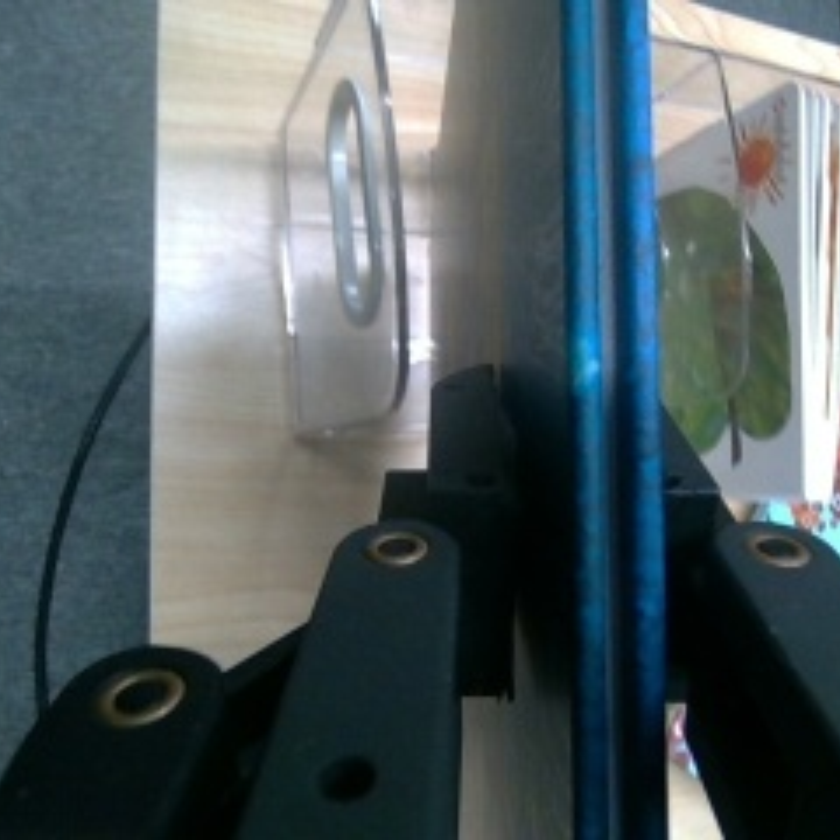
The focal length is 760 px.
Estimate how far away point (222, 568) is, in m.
0.337
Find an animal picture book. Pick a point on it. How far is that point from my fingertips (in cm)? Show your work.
Where the fingertips would meet: pixel (529, 433), depth ≈ 11.2 cm
Animal picture book: pixel (754, 278), depth ≈ 31.7 cm
Ahead = object depth − fingertip depth = 31.7 − 11.2 = 20.5 cm
Right of the fingertips ≈ 11.2 cm
Down from the fingertips ≈ -6.1 cm
Total distance = √(ahead² + right² + down²) = √(20.5² + 11.2² + (-6.1)²) = 24.1 cm
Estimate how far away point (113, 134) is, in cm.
92.9
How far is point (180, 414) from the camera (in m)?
0.335
